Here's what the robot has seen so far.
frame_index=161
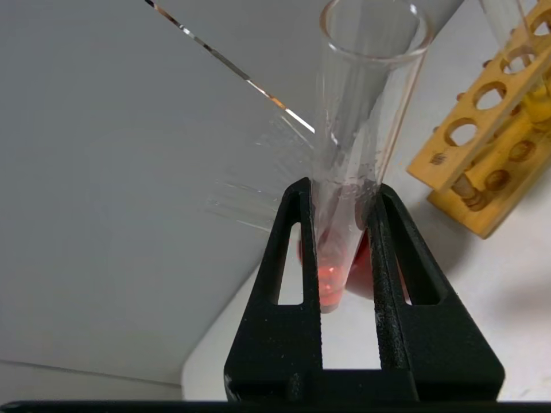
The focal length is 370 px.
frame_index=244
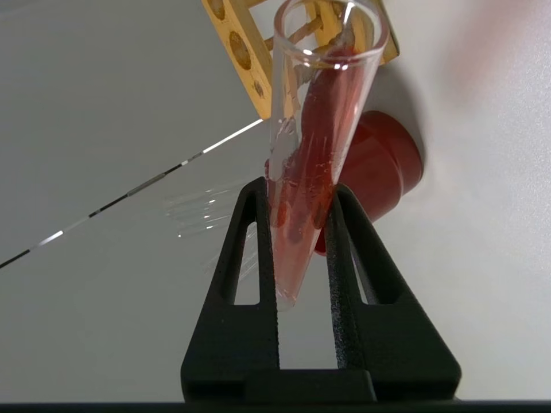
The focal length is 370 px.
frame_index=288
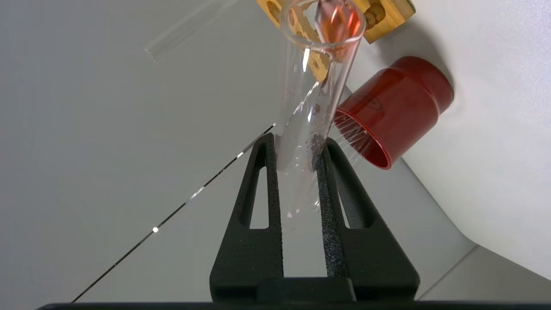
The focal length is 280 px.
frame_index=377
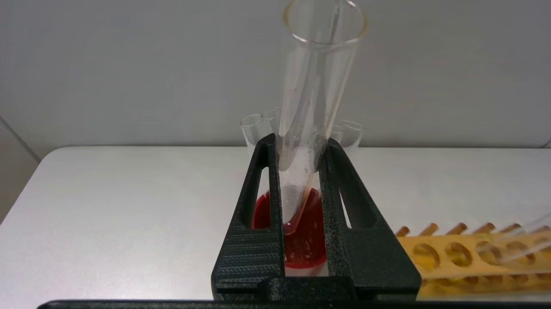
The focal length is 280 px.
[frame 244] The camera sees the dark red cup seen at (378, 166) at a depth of 249 mm.
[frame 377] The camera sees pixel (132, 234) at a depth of 322 mm.
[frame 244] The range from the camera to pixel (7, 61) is 340 mm.
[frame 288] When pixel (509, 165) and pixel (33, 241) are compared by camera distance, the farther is pixel (33, 241).
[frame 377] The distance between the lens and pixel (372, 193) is 380 mm.
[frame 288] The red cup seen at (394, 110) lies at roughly 246 mm from the camera.
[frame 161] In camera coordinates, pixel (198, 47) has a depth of 360 mm.
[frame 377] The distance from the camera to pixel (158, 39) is 296 mm.
